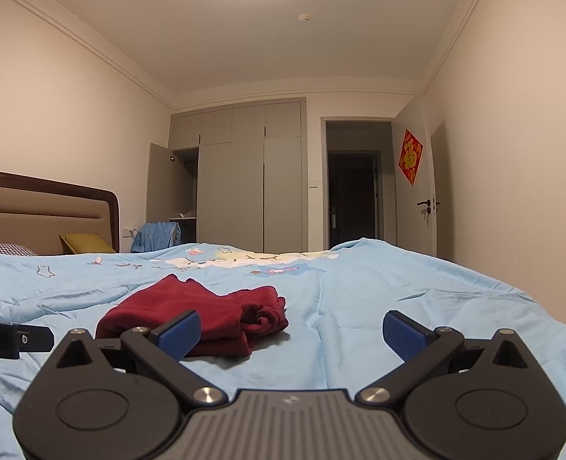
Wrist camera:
Depth of pixel column 442, row 246 from the viewer? No need to be exact.
=> 9 feet
What distance is pixel column 284, row 137 from the camera at? No need to be exact.
=> 10 feet
Is pixel column 417, row 223 in front of pixel column 207, row 190, as seen from the camera? Yes or no?
=> yes
Find the distance between pixel column 77, row 83 and the camera. No need to be exact.
=> 6 feet
